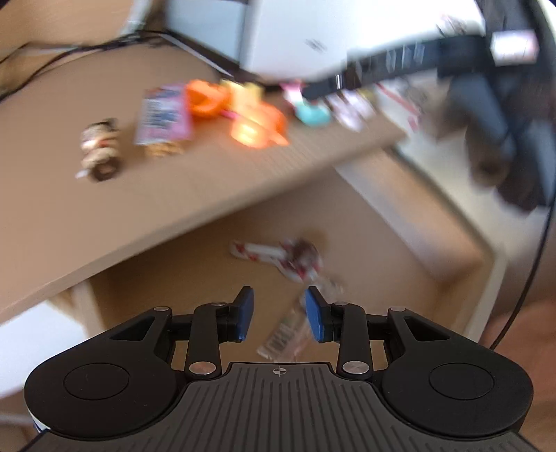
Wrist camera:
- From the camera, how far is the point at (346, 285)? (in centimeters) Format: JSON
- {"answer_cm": 31.4}
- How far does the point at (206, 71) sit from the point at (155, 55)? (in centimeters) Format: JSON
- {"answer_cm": 13.1}
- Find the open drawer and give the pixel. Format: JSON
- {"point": [488, 267]}
